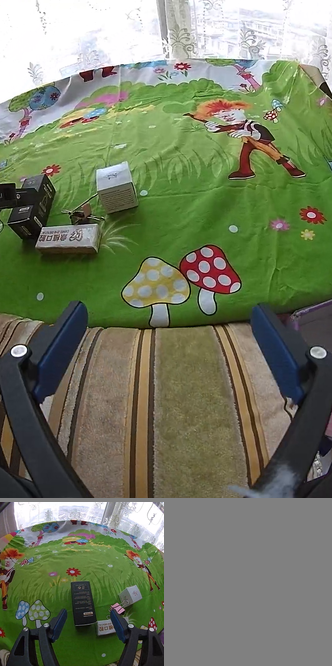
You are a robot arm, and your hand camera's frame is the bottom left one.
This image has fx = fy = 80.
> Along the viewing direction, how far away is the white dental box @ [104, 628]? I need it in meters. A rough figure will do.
Roughly 0.14 m from the viewpoint.
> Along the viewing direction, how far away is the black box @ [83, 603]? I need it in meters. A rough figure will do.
Roughly 0.14 m from the viewpoint.
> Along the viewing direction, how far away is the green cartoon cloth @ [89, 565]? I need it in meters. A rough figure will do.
Roughly 0.24 m from the viewpoint.
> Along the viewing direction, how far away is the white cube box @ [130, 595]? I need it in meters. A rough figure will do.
Roughly 0.16 m from the viewpoint.
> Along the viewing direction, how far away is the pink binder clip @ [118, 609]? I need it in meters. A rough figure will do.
Roughly 0.16 m from the viewpoint.
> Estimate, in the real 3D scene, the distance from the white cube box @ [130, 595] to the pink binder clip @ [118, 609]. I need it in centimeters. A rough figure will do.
They're about 4 cm apart.
